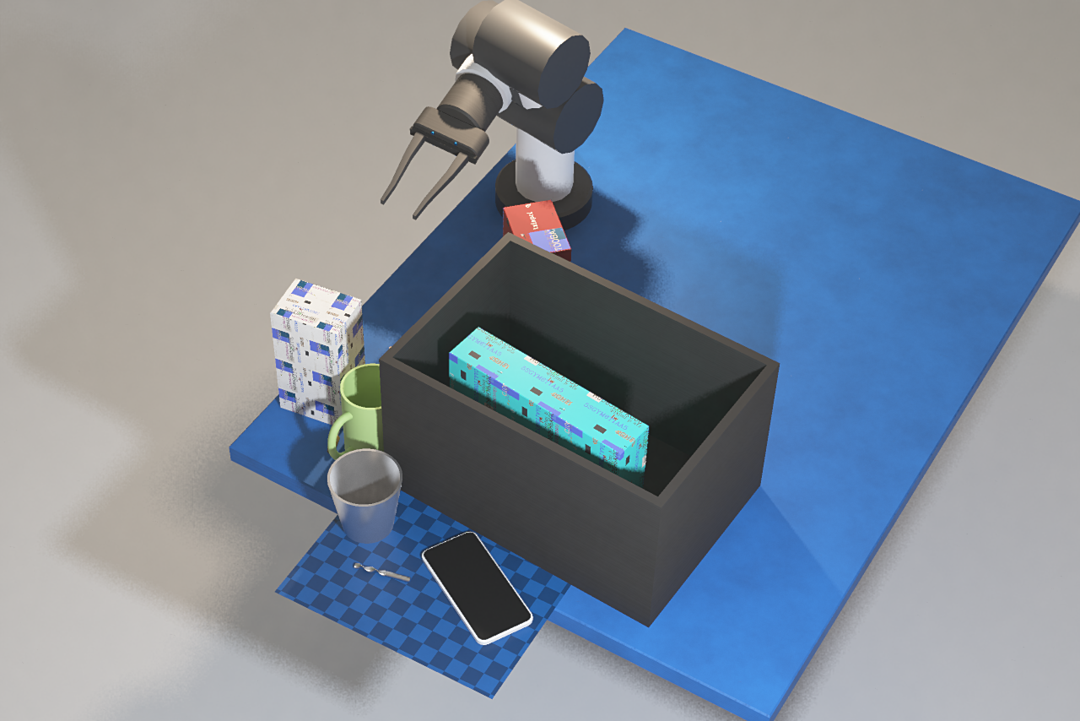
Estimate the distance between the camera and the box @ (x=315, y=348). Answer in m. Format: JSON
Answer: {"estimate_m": 2.40}
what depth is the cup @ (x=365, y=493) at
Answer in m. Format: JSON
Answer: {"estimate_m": 2.40}
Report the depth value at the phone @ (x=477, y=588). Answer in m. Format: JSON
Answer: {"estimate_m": 2.32}
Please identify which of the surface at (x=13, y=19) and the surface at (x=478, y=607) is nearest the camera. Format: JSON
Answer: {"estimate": "surface at (x=478, y=607)"}
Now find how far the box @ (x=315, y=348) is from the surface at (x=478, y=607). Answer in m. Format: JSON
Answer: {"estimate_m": 0.38}
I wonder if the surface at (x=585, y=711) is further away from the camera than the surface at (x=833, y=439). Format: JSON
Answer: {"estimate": true}
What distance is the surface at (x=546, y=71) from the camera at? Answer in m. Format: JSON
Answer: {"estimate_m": 2.51}
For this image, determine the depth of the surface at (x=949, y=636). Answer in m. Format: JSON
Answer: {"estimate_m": 3.08}
